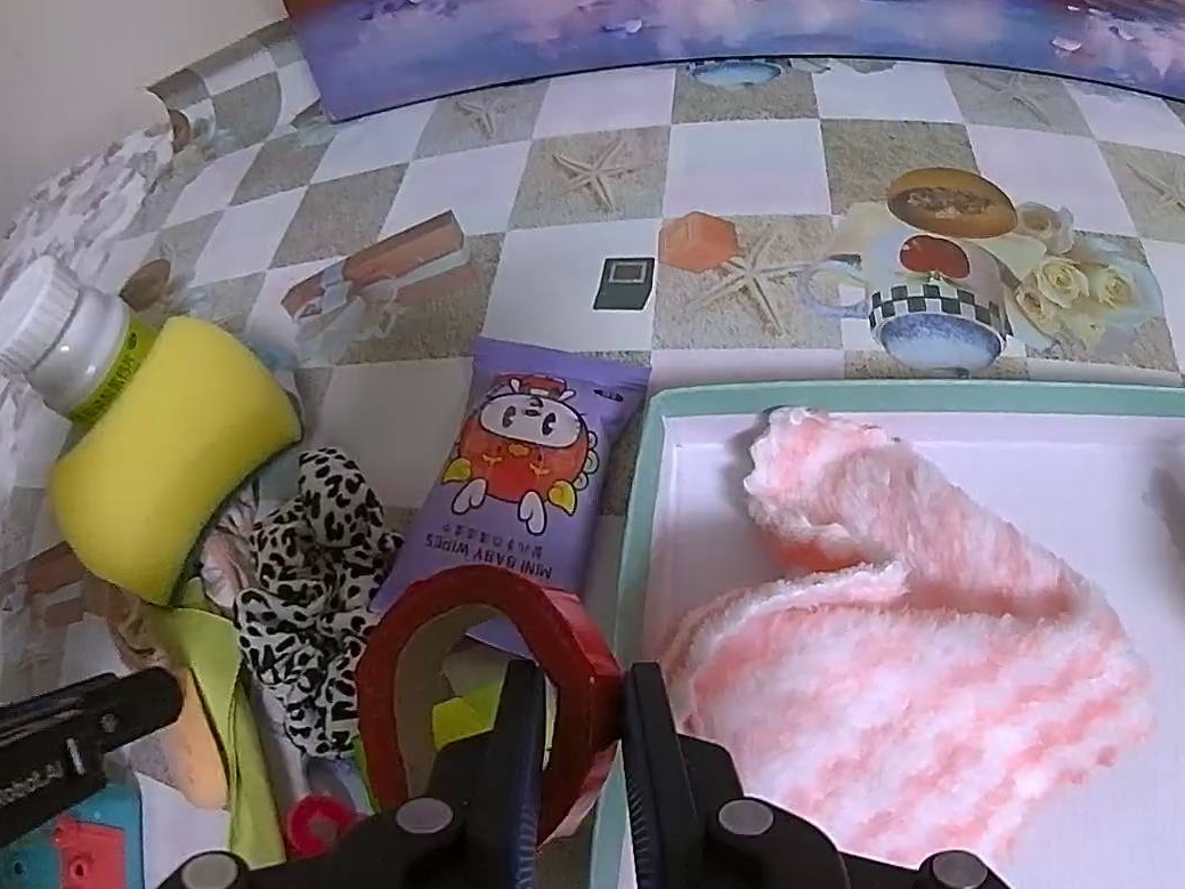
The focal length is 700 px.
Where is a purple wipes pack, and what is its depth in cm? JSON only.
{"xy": [517, 482], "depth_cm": 21.5}
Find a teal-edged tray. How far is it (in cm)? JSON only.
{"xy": [642, 516], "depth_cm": 19.1}
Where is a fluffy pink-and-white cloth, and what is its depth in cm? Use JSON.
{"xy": [882, 676], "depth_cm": 14.1}
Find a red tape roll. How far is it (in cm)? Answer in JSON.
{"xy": [448, 619], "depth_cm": 13.2}
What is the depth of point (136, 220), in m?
0.405
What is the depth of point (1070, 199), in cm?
21.4
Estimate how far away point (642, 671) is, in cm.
11.7
